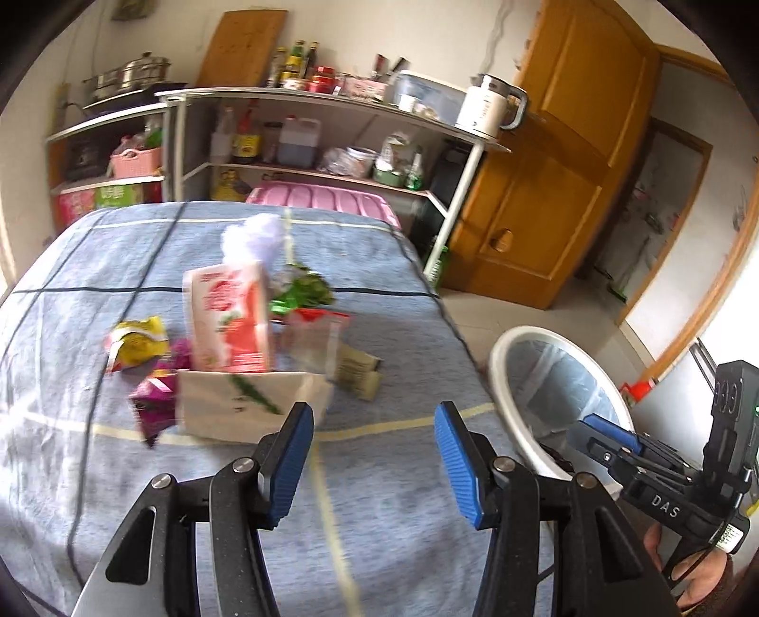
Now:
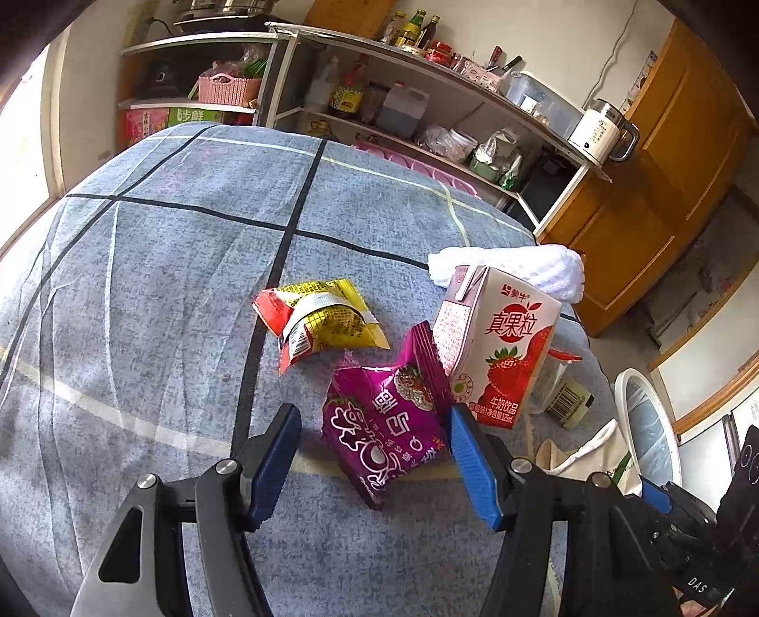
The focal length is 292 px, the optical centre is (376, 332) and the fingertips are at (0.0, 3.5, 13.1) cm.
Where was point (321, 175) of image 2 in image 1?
[173, 236]
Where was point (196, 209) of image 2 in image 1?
[84, 289]
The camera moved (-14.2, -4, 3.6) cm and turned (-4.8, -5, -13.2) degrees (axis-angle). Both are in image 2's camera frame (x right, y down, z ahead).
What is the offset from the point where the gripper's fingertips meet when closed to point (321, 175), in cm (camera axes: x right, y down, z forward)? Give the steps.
Match in image 1: (173, 236)
Lens distortion: too large to triangulate
Depth by eye ≈ 26.4 cm
Right of the camera ≈ -5.6 cm
Down from the camera ≈ -16.0 cm
From the fingertips = (right, down, depth) - fingertips = (-5.6, -16.0, 26.4) - (0.0, 3.5, 13.1) = (-5.6, -19.5, 13.3) cm
If I closed now, would that point be between the fingertips? no
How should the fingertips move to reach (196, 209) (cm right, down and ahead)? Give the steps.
Match in image 1: (84, 289)
Lens distortion: too large to triangulate
Depth by eye ≈ 17.4 cm
Right of the camera ≈ -13.5 cm
Down from the camera ≈ -9.2 cm
From the fingertips = (right, down, depth) - fingertips = (-13.5, -9.2, 17.4) - (0.0, 3.5, 13.1) = (-13.5, -12.7, 4.3) cm
If I closed now, would that point be between the fingertips? no
